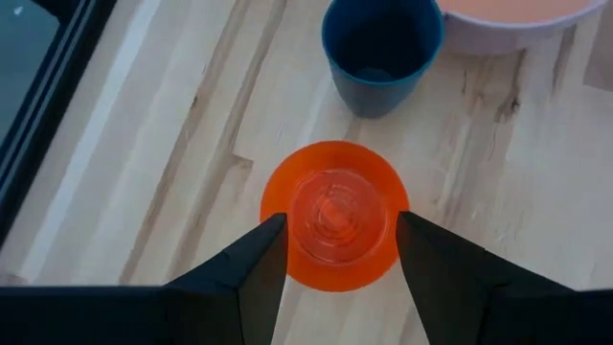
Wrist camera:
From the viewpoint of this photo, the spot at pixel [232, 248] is 7.6 centimeters away.
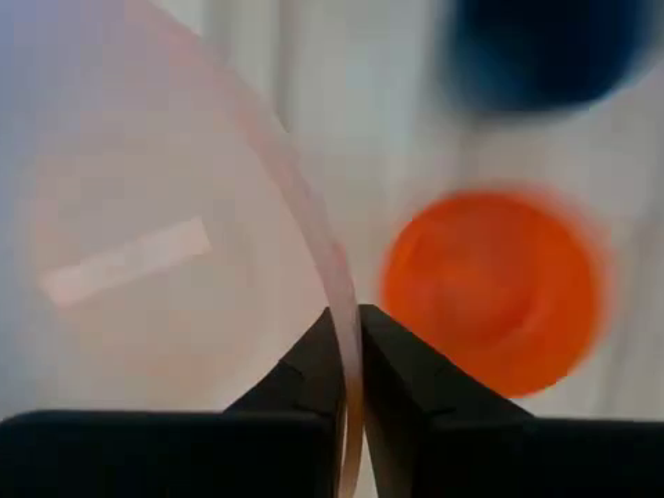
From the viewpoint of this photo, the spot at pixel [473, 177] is 27.1 centimeters away.
